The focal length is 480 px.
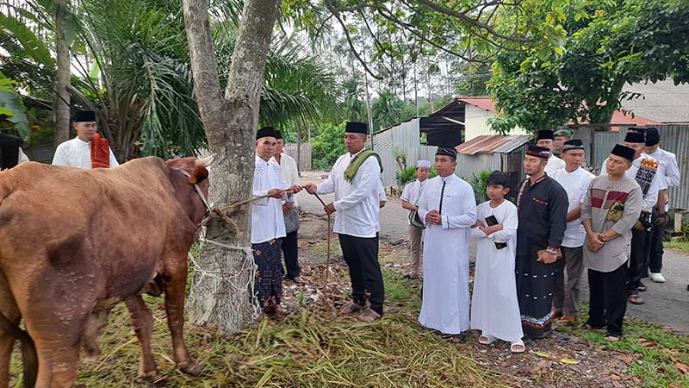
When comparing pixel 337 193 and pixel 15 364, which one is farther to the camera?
pixel 337 193

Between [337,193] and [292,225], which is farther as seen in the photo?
[292,225]

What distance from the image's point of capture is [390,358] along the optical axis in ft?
12.3

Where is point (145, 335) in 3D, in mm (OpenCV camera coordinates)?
(-1237, 883, 3020)

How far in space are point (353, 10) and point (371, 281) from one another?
295cm

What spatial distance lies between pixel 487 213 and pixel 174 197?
294 centimetres

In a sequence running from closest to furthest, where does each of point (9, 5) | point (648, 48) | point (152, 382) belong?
point (152, 382)
point (9, 5)
point (648, 48)

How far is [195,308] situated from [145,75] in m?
3.67

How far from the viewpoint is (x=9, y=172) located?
2.15 metres

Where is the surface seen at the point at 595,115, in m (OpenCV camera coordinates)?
(5.29, -1.64, 10.21)

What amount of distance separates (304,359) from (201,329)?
836mm

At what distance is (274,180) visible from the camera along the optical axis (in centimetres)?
489

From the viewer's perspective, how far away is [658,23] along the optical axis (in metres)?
8.02

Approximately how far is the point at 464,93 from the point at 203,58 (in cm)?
3222

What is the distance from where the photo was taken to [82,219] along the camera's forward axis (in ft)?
7.29

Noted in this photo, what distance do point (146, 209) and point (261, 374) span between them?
4.29 ft

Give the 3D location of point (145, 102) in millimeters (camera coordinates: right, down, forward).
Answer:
(-2646, -1223, 6457)

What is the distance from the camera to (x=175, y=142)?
6.82 m

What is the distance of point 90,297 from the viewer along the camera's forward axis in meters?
2.25

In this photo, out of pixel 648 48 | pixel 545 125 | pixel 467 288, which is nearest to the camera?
pixel 467 288

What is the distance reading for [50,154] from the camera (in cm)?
743

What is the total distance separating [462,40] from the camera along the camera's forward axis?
6188 millimetres

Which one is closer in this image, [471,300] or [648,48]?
[471,300]
